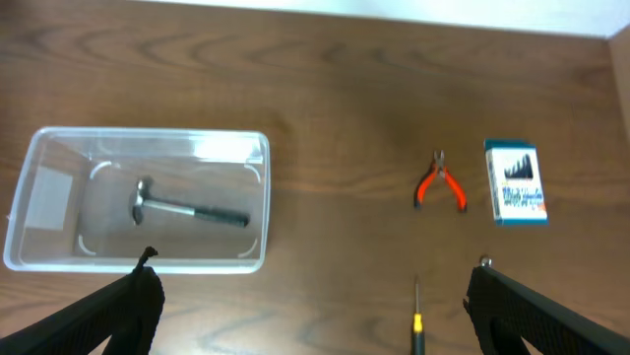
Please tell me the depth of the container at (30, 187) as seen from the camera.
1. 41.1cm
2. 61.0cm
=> 1.
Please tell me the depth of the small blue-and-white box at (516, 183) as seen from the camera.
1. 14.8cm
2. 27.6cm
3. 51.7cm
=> 3.
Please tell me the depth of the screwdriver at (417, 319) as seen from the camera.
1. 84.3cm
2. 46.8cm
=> 2.
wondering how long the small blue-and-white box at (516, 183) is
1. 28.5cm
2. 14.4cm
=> 2.
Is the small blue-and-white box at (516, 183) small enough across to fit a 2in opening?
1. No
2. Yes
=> 1.
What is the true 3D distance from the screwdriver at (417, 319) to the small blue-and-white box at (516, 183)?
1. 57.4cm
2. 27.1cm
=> 2.
